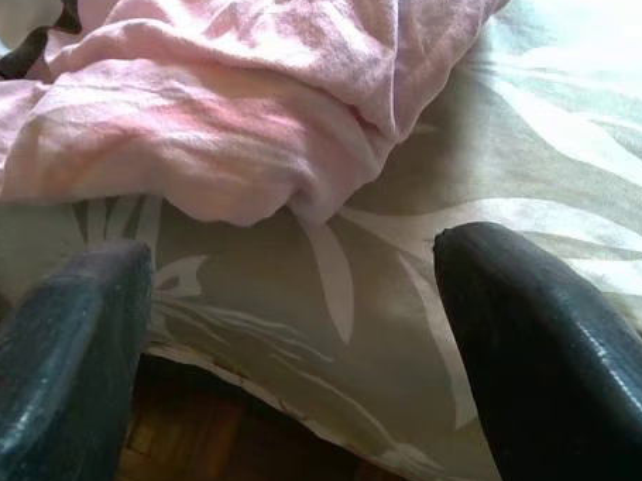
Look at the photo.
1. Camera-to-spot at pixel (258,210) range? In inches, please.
6.3
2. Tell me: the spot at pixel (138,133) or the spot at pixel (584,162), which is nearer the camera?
spot at pixel (138,133)
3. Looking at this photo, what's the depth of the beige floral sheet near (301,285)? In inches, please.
9.0
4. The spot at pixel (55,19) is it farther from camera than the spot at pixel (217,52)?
yes
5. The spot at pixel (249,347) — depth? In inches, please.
11.0
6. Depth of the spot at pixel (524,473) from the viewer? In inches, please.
2.9
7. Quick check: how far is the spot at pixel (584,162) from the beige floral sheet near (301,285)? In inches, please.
4.6
